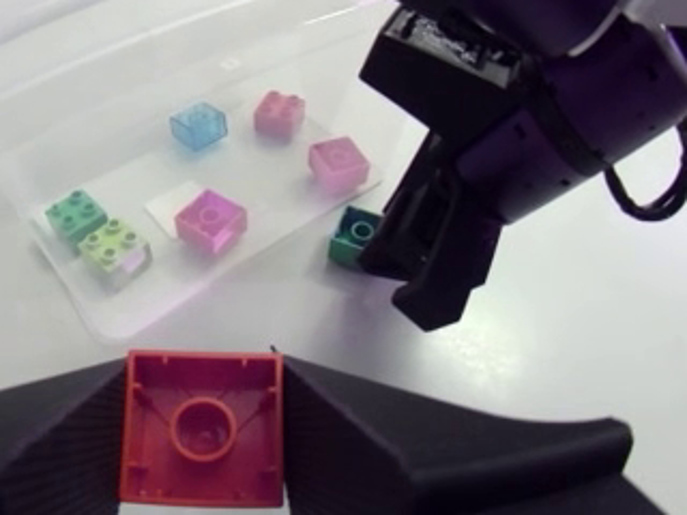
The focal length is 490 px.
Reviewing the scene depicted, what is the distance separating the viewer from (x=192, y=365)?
9.8 cm

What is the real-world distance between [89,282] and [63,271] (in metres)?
0.021

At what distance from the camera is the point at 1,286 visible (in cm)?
25.2

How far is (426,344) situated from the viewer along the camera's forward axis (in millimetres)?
278

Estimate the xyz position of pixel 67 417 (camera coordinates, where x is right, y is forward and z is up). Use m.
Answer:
(-0.036, 0.056, -0.023)

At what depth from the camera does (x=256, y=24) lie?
14.1cm

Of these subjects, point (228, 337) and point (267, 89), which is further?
point (228, 337)

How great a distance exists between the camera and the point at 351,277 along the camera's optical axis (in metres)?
0.298

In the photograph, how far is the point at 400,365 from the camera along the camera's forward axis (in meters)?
0.267

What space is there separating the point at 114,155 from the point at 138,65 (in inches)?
1.44

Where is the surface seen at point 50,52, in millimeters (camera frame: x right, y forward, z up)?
(-170, 235, 127)

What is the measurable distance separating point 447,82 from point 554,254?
0.210 metres

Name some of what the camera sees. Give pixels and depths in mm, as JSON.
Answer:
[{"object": "red brick", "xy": [205, 423], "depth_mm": 97}, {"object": "blue brick", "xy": [196, 125], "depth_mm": 166}]

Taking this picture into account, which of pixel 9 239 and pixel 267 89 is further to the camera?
pixel 9 239

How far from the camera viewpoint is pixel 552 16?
114 mm

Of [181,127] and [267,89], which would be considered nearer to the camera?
[181,127]

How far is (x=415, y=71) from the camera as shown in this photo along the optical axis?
17.7 centimetres

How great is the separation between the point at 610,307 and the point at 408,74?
24.3 cm
